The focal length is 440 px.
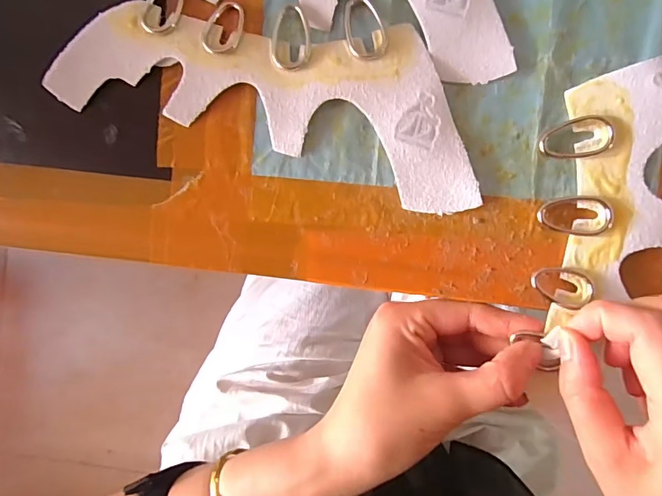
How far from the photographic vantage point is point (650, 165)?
20.5cm

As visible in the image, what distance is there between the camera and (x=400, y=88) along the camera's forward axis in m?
0.213

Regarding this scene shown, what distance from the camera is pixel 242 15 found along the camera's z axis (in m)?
0.223

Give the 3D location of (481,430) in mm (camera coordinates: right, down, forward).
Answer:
(131, 157, 379)

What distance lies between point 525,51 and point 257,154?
0.144 meters

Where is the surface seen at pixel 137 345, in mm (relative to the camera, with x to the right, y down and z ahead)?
(-473, 237, 1121)

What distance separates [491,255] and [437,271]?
0.091 feet

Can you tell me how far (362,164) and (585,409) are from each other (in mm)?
151

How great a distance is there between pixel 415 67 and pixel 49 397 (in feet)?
3.954

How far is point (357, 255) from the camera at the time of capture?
0.742 ft

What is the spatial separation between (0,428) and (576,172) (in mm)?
1327

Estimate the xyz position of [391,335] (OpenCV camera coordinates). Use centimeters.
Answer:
(3.1, 4.4, 22.1)

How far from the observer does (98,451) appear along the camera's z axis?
1.075 metres

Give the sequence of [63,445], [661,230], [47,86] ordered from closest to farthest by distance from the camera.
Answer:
[661,230]
[47,86]
[63,445]

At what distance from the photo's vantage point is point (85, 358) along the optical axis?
1.097 meters

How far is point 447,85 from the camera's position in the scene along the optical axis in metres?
0.214

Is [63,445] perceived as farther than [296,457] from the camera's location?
Yes

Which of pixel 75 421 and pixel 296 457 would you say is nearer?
pixel 296 457

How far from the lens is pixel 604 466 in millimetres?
181

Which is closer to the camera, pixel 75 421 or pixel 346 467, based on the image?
pixel 346 467

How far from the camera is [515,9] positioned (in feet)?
0.687

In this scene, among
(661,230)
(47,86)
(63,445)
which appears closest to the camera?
(661,230)

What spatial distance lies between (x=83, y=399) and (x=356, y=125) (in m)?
1.131
